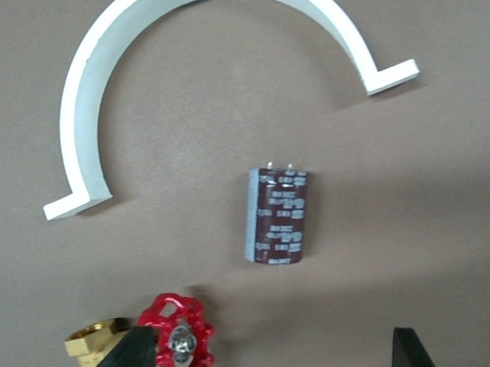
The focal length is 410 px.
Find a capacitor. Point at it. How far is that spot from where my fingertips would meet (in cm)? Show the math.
Where the fingertips would meet: pixel (273, 350), depth ~ 16.4 cm
Capacitor: pixel (276, 203), depth ~ 19.2 cm
Forward = object depth - fingertip depth = 19.2 - 16.4 = 2.8 cm
Right of the fingertips ~ 0.0 cm
Down from the fingertips ~ -5.9 cm
Distance = sqrt(forward**2 + right**2 + down**2) = sqrt(2.8**2 + 0.0**2 + (-5.9)**2) = 6.5 cm
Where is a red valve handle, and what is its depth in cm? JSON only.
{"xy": [187, 306], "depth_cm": 20.8}
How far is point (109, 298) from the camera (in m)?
0.229
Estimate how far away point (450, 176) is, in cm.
21.7
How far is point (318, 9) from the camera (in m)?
0.193
